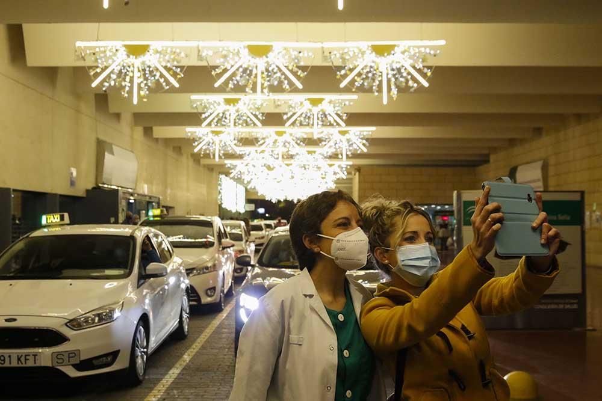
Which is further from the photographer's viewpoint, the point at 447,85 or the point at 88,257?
the point at 447,85

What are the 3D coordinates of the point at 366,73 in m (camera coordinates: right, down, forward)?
(1.46, -2.82, 13.83)

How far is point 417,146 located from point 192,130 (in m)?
16.1

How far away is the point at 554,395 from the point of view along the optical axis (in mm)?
6348

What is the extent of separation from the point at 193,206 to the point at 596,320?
33.6 meters

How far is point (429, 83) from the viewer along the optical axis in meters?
17.8

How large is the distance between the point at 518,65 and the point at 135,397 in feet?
41.9

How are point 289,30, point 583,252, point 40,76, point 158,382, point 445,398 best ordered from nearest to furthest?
point 445,398 → point 158,382 → point 583,252 → point 289,30 → point 40,76

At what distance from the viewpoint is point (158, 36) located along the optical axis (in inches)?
575

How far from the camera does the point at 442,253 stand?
112 ft

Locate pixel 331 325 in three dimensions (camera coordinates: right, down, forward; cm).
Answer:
(12, 48, 241)

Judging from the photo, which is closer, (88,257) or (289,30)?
(88,257)

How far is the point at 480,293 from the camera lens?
2836 mm

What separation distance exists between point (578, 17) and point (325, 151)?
592 inches

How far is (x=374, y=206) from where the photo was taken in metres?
2.85

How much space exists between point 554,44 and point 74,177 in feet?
48.6

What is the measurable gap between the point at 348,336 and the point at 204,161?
43105 millimetres

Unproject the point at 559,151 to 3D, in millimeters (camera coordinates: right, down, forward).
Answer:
(11932, -2278, 28844)

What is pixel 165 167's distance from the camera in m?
33.8

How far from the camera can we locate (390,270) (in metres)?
2.71

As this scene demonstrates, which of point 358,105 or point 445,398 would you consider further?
point 358,105

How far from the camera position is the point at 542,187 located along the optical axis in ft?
101

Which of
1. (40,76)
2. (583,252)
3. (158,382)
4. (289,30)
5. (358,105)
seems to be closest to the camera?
(158,382)
